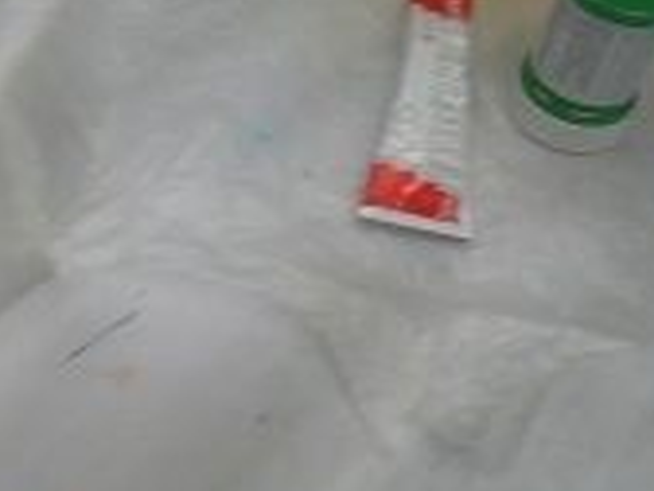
is the tube located at (x=426, y=103) further away than 20 centimetres from cam
Answer yes or no. yes
Can you estimate how far pixel (x=535, y=130) is from the tube located at (x=426, y=103)? approximately 3.9 centimetres
Give me the depth of pixel (x=1, y=489). approximately 18.7 centimetres
the depth at pixel (x=554, y=99)? approximately 27.3 centimetres
What is the distance between the camera and pixel (x=597, y=216)? approximately 26.5 centimetres
